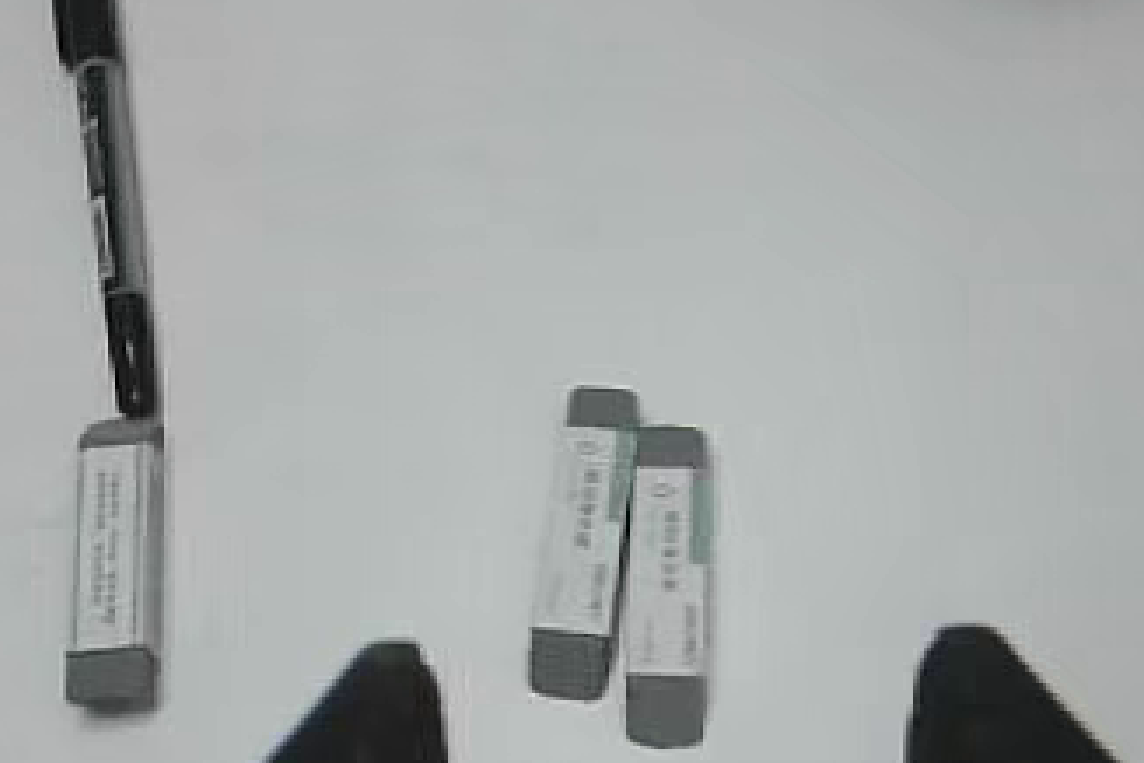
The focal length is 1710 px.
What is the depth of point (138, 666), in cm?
31.9
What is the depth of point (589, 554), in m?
0.327
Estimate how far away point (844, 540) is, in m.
0.337
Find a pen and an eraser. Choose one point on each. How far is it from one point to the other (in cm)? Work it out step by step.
Pen: pixel (85, 8), depth ≈ 38.9 cm
Eraser: pixel (582, 547), depth ≈ 32.7 cm
Difference in the image plane ≈ 16.5 cm
Depth difference = 38.9 - 32.7 = 6.2 cm
Distance = sqrt(difference in the image plane^2 + depth difference^2) = sqrt(16.5^2 + 6.2^2) = 17.6 cm
